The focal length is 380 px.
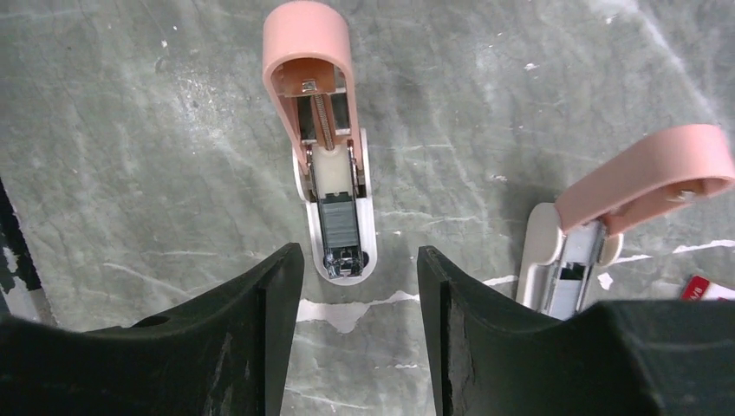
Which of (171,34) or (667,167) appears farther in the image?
(171,34)

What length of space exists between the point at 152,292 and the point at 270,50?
0.14 m

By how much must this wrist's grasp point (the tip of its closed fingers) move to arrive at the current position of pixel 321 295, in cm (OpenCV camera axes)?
(-1.9, 2.3, 2.4)

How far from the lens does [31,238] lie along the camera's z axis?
0.532ft

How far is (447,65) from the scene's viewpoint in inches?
6.02

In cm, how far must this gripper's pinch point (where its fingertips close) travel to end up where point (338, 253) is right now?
0.9

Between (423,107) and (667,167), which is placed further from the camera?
(423,107)

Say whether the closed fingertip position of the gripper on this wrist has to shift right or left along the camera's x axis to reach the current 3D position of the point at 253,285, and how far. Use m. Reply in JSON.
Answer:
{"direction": "left", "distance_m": 0.026}

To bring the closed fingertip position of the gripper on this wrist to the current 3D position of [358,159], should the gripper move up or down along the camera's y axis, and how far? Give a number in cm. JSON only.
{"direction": "up", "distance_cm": 3.6}

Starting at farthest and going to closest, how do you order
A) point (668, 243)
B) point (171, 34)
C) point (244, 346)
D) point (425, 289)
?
point (668, 243) > point (171, 34) > point (425, 289) > point (244, 346)

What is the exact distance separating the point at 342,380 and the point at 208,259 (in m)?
0.09

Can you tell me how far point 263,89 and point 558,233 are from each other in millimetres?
129

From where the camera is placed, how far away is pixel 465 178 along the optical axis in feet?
0.54

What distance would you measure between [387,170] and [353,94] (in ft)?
0.21

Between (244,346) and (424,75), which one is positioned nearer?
(244,346)

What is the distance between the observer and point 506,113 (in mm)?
158

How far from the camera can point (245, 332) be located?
0.276ft

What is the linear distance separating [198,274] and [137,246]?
2.9 cm

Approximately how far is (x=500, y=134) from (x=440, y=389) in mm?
106

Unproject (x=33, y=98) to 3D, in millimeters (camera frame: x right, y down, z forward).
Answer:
(-137, -43, 150)

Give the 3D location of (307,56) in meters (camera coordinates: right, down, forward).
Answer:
(-0.015, -0.034, 0.085)

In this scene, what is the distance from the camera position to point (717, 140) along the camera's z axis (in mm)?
97

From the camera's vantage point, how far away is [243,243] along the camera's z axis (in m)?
0.17

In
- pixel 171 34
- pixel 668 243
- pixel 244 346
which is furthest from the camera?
pixel 668 243

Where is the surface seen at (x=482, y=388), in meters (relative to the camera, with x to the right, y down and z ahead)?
(0.019, 0.031, 0.064)

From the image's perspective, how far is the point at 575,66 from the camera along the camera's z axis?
0.15 metres

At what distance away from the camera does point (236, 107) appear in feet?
0.50
